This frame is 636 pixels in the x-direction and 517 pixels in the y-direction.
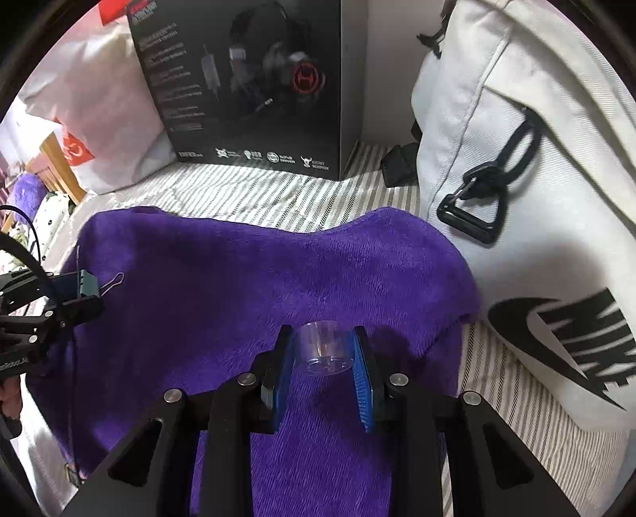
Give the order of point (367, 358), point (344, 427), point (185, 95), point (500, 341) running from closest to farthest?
point (367, 358)
point (344, 427)
point (500, 341)
point (185, 95)

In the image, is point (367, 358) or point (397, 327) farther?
point (397, 327)

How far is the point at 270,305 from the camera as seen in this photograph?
149mm

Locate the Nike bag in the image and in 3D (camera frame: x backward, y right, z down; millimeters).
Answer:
(517, 159), at (-69, 80, -46)

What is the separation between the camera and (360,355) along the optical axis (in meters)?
0.09

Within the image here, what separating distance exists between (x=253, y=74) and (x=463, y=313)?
0.21 meters

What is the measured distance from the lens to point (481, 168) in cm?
8.0

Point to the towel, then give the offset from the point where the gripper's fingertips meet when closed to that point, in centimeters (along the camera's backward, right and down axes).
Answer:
(239, 278), offset (-2.7, -5.7, -3.1)

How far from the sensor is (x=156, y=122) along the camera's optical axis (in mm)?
199

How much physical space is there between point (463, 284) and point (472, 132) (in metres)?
0.07

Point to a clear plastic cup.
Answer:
(324, 348)

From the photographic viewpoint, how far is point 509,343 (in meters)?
0.12

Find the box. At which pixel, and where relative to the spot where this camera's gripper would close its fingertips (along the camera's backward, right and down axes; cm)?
(247,80), offset (-1.4, -6.1, -18.7)

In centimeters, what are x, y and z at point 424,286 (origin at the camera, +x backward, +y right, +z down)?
(-12.0, 5.3, 0.8)

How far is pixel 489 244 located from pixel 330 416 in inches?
4.77

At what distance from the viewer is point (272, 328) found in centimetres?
14.3

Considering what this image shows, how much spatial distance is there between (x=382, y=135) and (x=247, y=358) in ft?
0.84

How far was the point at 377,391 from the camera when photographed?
0.230 ft

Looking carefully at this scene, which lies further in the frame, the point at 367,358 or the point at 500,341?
the point at 500,341

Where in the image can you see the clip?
(90, 284)

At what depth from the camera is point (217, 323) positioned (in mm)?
145

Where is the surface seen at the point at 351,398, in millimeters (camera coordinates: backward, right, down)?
(-121, 15, 70)
